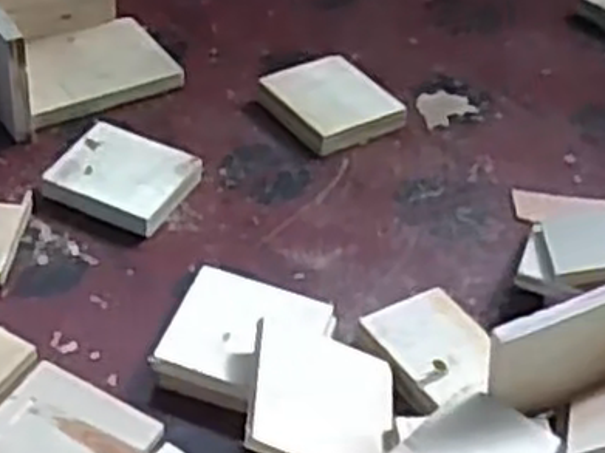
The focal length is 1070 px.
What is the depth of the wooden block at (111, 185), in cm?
79.4
